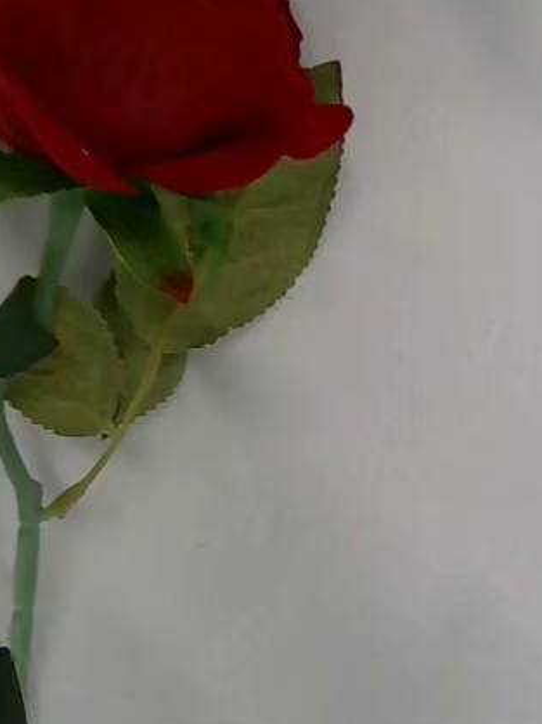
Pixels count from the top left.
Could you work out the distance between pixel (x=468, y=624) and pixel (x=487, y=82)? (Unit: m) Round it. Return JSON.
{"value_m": 0.15}
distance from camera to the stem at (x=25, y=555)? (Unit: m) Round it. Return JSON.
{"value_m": 0.19}
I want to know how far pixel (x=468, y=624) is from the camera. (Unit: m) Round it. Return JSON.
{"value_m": 0.19}
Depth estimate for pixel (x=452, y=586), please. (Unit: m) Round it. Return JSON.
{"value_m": 0.19}
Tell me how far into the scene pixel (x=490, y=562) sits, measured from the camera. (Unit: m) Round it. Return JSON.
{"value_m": 0.19}
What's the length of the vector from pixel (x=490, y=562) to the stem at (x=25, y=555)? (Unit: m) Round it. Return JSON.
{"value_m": 0.13}
